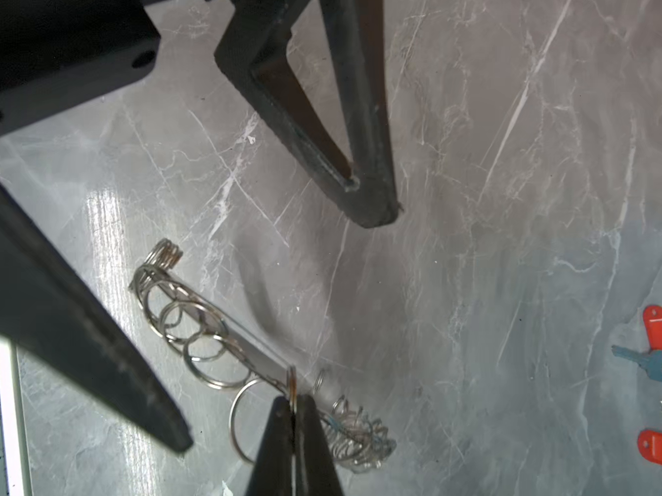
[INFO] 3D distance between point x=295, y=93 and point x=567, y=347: 12.5 inches.
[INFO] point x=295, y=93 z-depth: 4.3 inches.
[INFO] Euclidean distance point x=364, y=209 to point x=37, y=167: 10.9 inches.
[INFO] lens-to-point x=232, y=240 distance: 10.2 inches.
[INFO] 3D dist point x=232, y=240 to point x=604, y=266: 13.0 inches.
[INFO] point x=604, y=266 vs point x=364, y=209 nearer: Point x=364, y=209.
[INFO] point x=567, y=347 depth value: 12.3 inches.
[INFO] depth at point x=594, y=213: 13.3 inches.
